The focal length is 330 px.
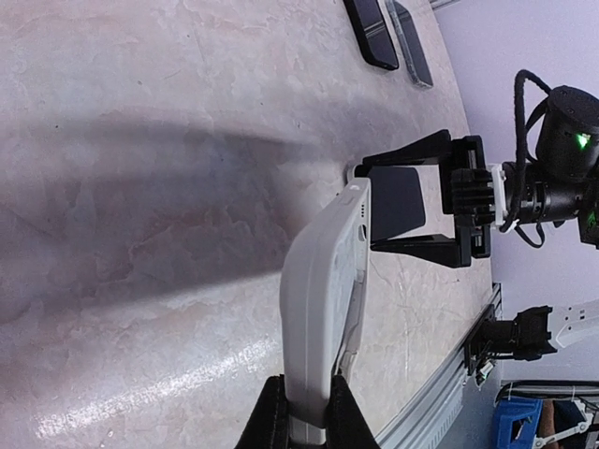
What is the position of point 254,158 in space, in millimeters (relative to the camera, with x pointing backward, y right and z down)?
(-214, -31, -44)

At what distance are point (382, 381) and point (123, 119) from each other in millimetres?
308

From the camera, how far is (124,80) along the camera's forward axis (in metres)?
0.153

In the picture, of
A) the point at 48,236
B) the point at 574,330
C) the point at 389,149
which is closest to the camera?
the point at 48,236

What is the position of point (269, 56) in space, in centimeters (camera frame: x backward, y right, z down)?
(-23.4, -2.4, -13.1)

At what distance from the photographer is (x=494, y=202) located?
18.0 cm

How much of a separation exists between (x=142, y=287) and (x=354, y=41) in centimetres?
32.8

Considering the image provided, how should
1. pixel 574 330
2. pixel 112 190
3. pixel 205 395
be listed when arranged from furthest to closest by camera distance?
1. pixel 574 330
2. pixel 205 395
3. pixel 112 190

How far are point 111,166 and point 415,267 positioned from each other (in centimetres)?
32.2

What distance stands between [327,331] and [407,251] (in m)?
0.209

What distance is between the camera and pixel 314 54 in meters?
0.274

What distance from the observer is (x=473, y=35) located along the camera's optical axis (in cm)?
64.8

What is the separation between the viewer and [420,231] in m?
0.382

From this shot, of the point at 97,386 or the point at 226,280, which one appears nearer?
the point at 97,386

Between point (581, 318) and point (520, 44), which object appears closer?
point (581, 318)

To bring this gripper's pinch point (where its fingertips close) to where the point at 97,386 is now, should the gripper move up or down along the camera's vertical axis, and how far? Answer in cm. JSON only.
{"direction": "down", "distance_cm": 2.8}

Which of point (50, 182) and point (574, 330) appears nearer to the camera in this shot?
point (50, 182)

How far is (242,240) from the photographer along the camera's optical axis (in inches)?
7.90

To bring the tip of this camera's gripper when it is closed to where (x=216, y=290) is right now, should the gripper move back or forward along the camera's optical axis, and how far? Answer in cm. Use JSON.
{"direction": "forward", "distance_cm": 9.0}

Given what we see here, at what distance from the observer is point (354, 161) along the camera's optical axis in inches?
11.62

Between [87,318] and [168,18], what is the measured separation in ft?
0.602

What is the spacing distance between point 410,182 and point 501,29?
592 millimetres

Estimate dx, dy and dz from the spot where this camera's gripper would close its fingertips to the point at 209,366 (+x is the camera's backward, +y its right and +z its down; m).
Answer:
(-0.079, -0.053, 0.030)

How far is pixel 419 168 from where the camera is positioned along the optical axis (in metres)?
0.402

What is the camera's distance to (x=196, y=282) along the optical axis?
17.5 cm

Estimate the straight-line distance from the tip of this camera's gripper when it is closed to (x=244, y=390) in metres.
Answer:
0.113

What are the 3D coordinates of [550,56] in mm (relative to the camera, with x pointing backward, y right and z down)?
(-527, 565, -381)
